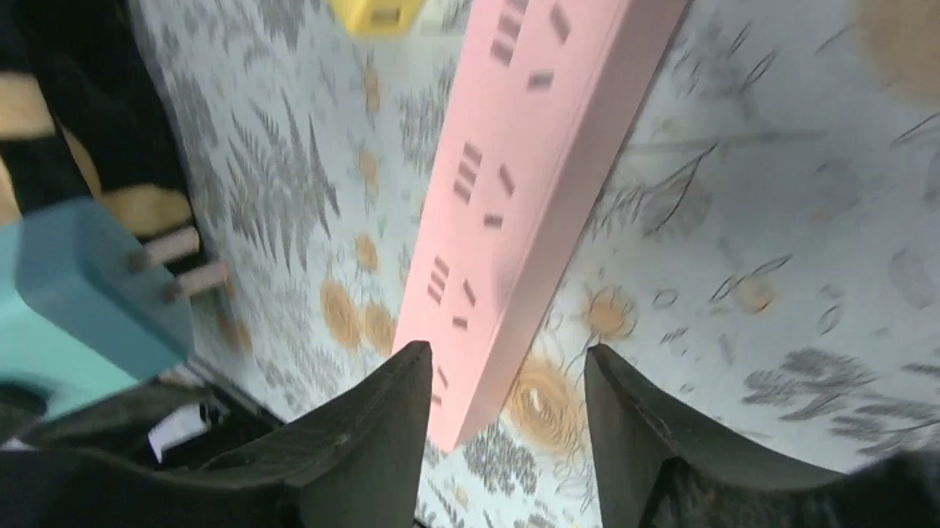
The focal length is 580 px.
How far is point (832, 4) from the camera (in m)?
0.12
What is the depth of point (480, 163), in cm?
16.0
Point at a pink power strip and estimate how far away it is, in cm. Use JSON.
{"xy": [574, 18], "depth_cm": 12.6}
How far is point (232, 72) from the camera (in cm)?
32.3
